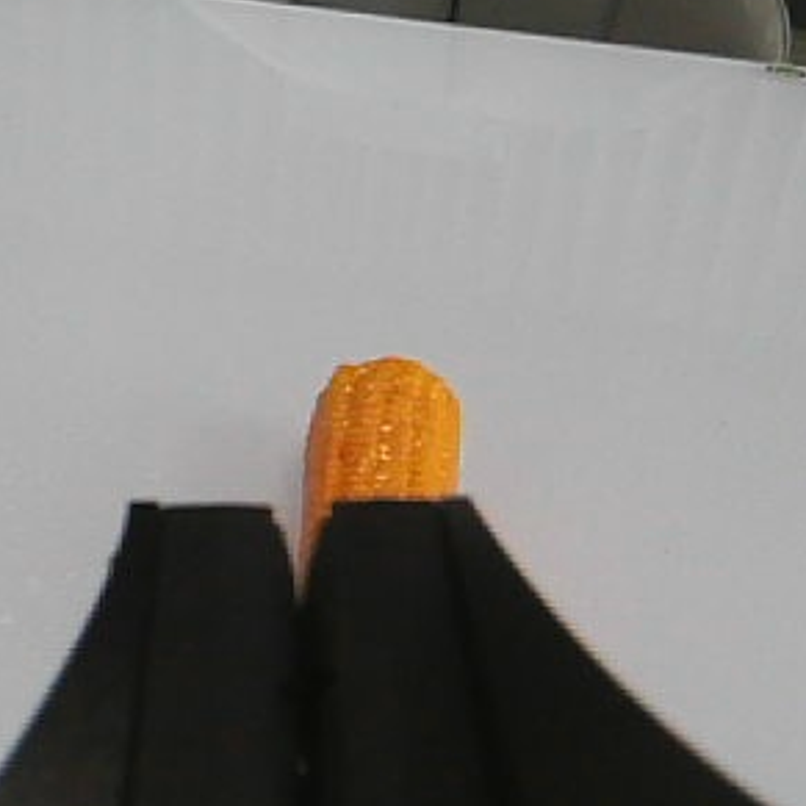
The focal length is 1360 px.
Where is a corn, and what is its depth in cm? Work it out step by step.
Pixel: (383, 439)
Edges: (305, 458), (457, 466)
Apparent size = sqrt((457 - 305)**2 + (466 - 458)**2) = 152 px
Actual size ~ 4.3 cm
Depth = focal length * actual size / apparent size = 1360 * 4.3 / 152 = 38.5 cm
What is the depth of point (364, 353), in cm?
50.5
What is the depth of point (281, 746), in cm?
8.6
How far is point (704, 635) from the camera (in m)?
0.383
